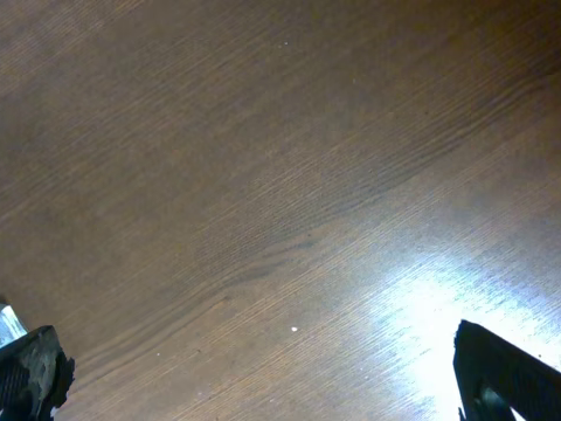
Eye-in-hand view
- pixel (x=109, y=336) distance to camera (metres): 0.35
- distance between pixel (x=462, y=66) and pixel (x=34, y=181) (metres): 0.42
- viewer distance to pixel (x=455, y=131) (metres): 0.38
- distance from camera to pixel (x=480, y=48) (metres): 0.38
- estimated depth of pixel (x=341, y=97) (metres): 0.37
- direct distance pixel (x=109, y=336)–pixel (x=341, y=97) (metres): 0.32
